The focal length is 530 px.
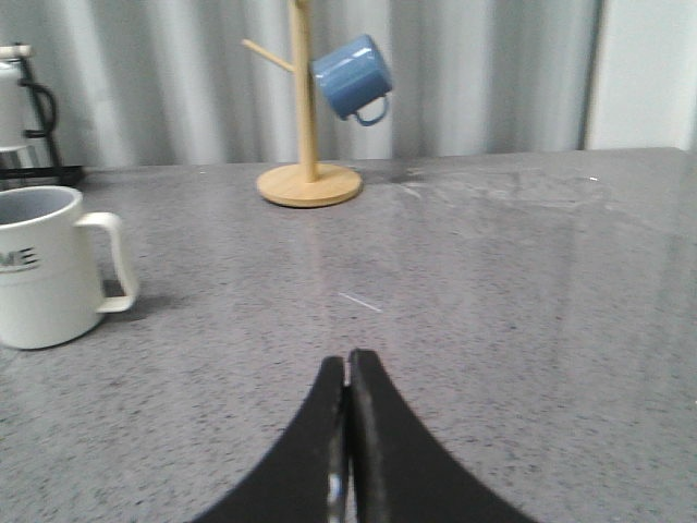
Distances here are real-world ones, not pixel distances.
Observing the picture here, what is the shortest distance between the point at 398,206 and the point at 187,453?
0.38m

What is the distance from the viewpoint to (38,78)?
2.453ft

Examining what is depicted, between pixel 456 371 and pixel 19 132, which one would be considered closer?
pixel 456 371

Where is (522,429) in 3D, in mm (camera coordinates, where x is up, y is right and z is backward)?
(-96, 90, -286)

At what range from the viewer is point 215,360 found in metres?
0.35

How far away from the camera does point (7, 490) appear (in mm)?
263

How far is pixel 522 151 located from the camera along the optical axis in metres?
0.80

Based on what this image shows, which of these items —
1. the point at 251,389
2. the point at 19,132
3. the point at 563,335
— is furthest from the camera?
the point at 19,132

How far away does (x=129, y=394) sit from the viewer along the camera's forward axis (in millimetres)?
325

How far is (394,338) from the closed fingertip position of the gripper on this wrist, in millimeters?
253

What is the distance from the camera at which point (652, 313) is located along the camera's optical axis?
0.38 m

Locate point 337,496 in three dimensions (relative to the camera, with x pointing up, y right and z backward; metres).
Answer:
(-0.032, -0.002, -0.069)

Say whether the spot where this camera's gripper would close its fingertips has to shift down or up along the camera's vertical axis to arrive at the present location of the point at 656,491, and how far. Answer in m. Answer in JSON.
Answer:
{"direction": "down", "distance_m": 0.080}

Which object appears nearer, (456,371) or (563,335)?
(456,371)

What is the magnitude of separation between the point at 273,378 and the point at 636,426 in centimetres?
20.6

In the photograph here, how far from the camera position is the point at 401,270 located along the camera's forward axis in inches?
18.00

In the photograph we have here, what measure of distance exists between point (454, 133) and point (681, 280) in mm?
422

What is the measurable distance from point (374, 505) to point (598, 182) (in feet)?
2.12

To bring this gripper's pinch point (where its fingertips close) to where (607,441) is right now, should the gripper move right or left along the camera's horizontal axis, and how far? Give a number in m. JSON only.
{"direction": "right", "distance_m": 0.130}

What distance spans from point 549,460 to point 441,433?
54 mm

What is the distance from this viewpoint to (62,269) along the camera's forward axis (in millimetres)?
356

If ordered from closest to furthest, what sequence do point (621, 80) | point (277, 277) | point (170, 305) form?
point (170, 305), point (277, 277), point (621, 80)

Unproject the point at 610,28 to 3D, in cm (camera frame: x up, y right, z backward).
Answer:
(28.5, 33.2, -69.3)

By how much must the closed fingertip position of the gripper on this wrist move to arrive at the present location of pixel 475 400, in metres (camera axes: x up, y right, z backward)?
(-0.055, 0.070, -0.190)

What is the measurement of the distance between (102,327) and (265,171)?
1.254ft

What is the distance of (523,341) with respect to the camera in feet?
1.17
